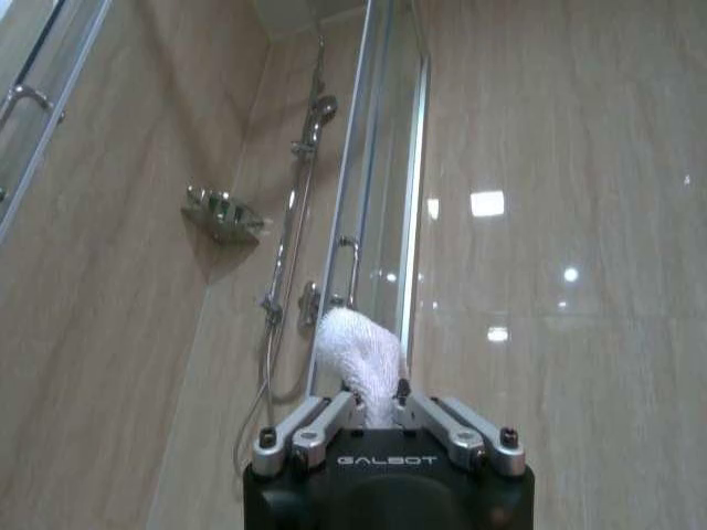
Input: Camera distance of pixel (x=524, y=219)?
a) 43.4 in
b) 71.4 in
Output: a)
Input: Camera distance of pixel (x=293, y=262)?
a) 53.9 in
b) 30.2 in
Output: a)
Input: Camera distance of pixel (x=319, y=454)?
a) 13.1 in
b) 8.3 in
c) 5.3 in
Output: c)
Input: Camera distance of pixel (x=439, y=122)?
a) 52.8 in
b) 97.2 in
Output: a)
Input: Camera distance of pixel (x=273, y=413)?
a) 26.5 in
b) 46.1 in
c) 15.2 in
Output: b)
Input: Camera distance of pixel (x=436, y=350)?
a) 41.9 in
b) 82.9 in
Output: a)
